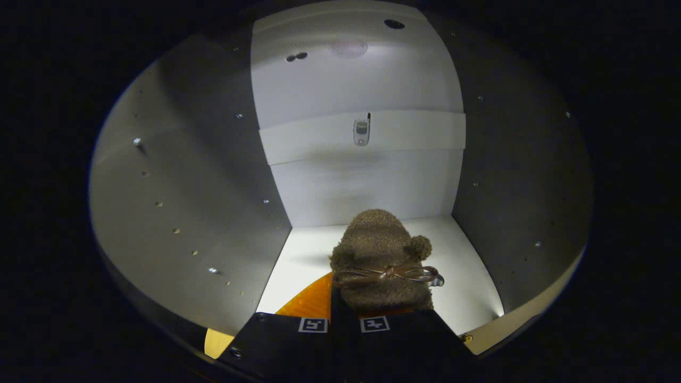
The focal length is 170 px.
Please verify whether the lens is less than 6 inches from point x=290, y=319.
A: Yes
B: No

A

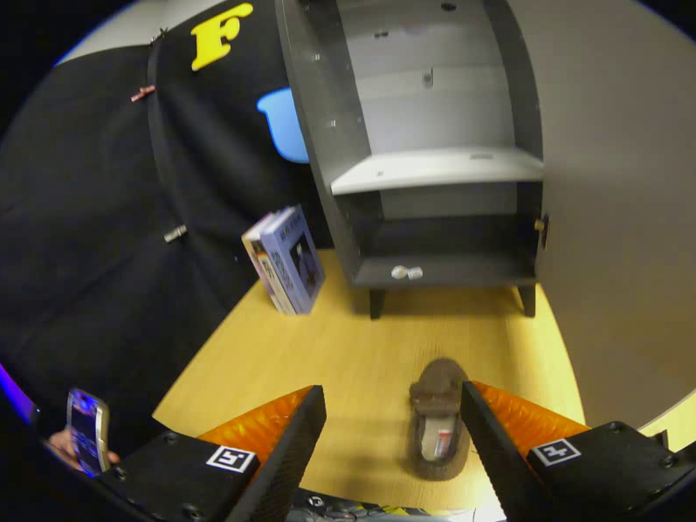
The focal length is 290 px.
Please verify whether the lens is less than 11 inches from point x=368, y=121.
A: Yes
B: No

B

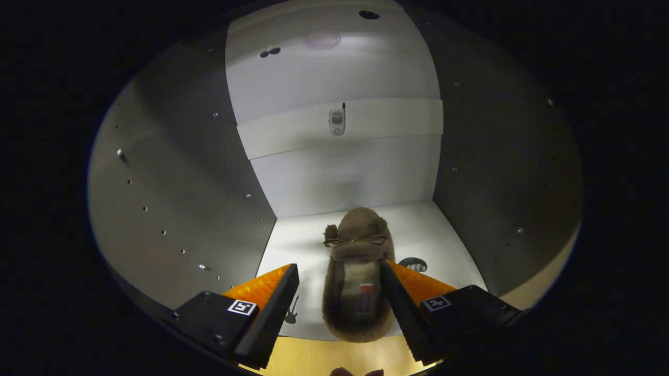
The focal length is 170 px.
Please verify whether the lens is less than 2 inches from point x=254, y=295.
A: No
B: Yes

A

